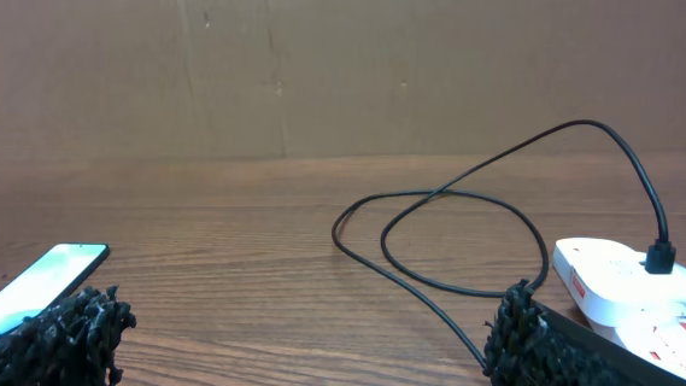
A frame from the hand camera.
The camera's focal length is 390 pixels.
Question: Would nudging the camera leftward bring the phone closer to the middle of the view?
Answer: yes

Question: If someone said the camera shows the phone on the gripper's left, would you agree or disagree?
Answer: agree

